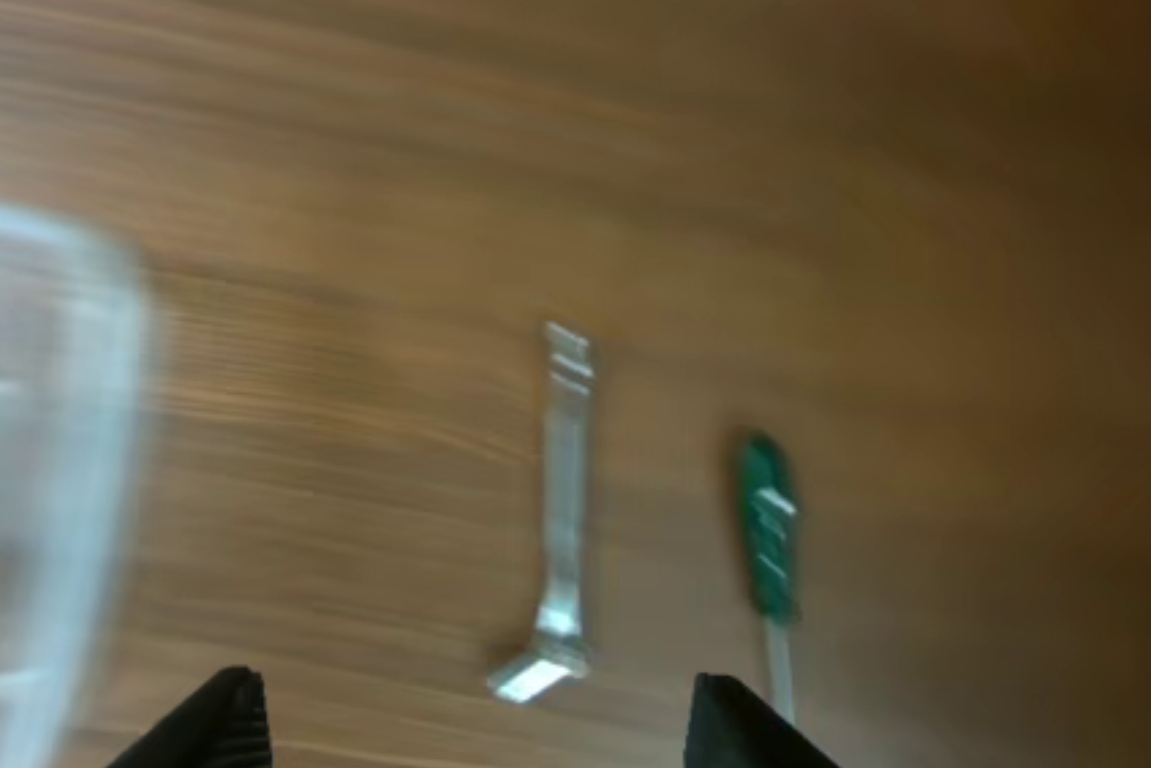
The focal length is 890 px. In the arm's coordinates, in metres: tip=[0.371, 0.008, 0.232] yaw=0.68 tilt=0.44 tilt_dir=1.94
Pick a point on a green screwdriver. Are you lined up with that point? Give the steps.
Green screwdriver: pixel (765, 529)
Where the gripper would land: (390, 471)
Error right in the image: about 0.149 m
Error up in the image: about -0.024 m
Image right, in the arm's axes = (cos(yaw), sin(yaw)) = (cos(0.68), sin(0.68)) = (0.778, 0.629)
Image up, in the arm's axes = (-sin(yaw), cos(yaw)) = (-0.629, 0.778)
Move = error right * image right + error up * image up = 0.149 * (0.778, 0.629) + (-0.024) * (-0.629, 0.778) = (0.131, 0.075) m
Target = tip + move = (0.371, 0.008) + (0.131, 0.075) = (0.502, 0.083) m
Distance to move = sqrt(0.131^2 + 0.075^2) = 0.151 m
Lined up (within 0.02 m)? 0.151 >= 0.02, so no
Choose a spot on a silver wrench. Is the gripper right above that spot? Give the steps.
Silver wrench: pixel (561, 516)
Where the gripper would land: (390, 471)
Error right in the image: about 0.066 m
Error up in the image: about -0.017 m
Image right, in the arm's axes = (cos(yaw), sin(yaw)) = (cos(0.68), sin(0.68)) = (0.778, 0.629)
Image up, in the arm's axes = (-sin(yaw), cos(yaw)) = (-0.629, 0.778)
Move = error right * image right + error up * image up = 0.066 * (0.778, 0.629) + (-0.017) * (-0.629, 0.778) = (0.062, 0.028) m
Target = tip + move = (0.371, 0.008) + (0.062, 0.028) = (0.433, 0.036) m
Distance to move = sqrt(0.062^2 + 0.028^2) = 0.068 m
Lined up (within 0.02 m)? 0.068 >= 0.02, so no
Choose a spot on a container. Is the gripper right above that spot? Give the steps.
Container: pixel (55, 477)
Where the gripper would land: (390, 471)
Error right in the image: about -0.124 m
Error up in the image: about -0.002 m
Image right, in the arm's axes = (cos(yaw), sin(yaw)) = (cos(0.68), sin(0.68)) = (0.778, 0.629)
Image up, in the arm's axes = (-sin(yaw), cos(yaw)) = (-0.629, 0.778)
Move = error right * image right + error up * image up = -0.124 * (0.778, 0.629) + (-0.002) * (-0.629, 0.778) = (-0.095, -0.080) m
Target = tip + move = (0.371, 0.008) + (-0.095, -0.080) = (0.276, -0.072) m
Distance to move = sqrt((-0.095)^2 + (-0.080)^2) = 0.124 m
Lined up (within 0.02 m)? 0.124 >= 0.02, so no
